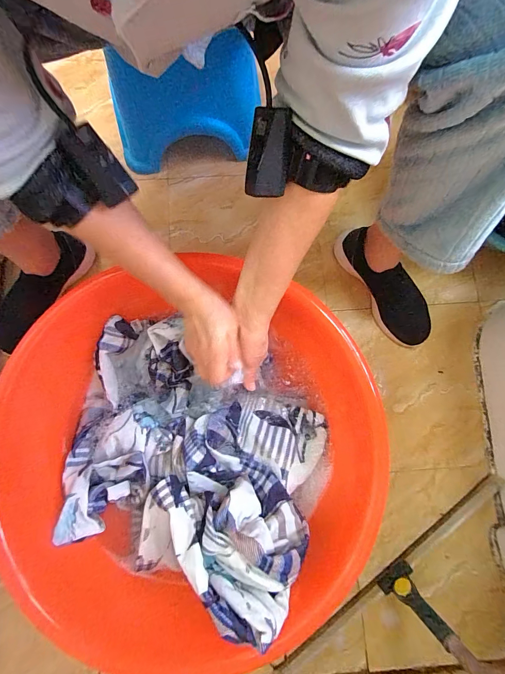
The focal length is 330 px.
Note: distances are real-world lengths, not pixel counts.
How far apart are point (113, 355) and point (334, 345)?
13.73 inches

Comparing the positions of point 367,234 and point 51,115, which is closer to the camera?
point 51,115

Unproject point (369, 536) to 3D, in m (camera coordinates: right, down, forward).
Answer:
(0.148, 0.254, 0.432)

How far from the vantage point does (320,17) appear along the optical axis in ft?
0.639

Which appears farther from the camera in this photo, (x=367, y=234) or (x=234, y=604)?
(x=367, y=234)

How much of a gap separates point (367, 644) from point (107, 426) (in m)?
0.565

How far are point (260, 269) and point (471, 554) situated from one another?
620 millimetres

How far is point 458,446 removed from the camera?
1.987ft

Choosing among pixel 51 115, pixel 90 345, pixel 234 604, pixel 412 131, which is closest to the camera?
pixel 51 115

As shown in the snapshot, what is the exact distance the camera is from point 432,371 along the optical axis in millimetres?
627

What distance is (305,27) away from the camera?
8.21 inches

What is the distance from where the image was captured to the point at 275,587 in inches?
16.47

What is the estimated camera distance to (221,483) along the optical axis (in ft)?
1.701

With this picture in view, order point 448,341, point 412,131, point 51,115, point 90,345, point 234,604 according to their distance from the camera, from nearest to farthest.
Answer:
1. point 51,115
2. point 412,131
3. point 234,604
4. point 90,345
5. point 448,341

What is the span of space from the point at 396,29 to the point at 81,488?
0.609 meters

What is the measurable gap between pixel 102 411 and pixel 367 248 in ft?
1.727

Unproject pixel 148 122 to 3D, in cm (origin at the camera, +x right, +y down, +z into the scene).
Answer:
(-18.1, -37.6, 55.8)

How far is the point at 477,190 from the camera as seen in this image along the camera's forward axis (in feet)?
1.111

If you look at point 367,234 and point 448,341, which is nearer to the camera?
point 367,234

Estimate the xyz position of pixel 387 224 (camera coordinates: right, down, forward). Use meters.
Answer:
(0.193, -0.162, 0.468)

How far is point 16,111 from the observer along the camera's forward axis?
247mm

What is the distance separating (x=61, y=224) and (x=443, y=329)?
64.4 centimetres

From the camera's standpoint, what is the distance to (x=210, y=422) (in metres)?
0.535
